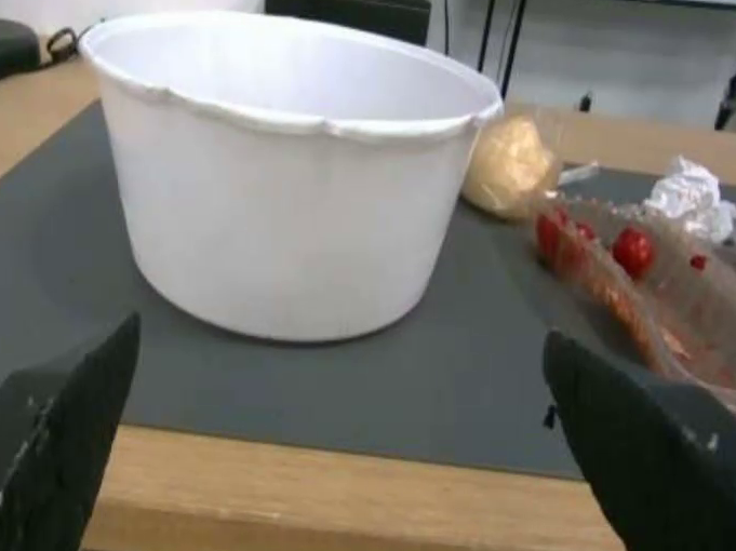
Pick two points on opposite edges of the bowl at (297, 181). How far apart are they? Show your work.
Physical size ≈ 17.6 cm
Edge pixels: (111, 148), (453, 209)
Size in the image = √((453 - 111)² + (209 - 148)²) = 347 px
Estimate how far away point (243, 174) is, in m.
0.221
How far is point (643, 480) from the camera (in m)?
0.093
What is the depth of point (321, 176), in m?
0.221
